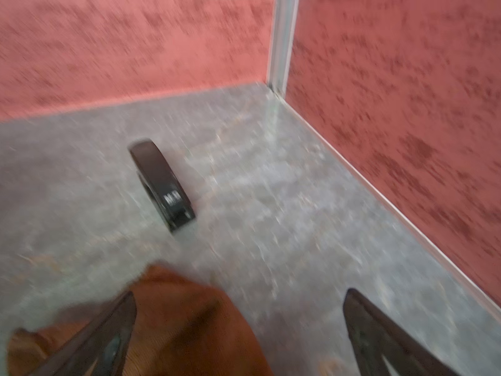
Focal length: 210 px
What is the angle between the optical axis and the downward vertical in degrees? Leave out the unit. 44
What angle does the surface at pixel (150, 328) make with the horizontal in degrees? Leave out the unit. 10
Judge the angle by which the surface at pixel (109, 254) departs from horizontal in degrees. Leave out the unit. 0
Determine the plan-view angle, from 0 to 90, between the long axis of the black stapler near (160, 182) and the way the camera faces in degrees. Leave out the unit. 42
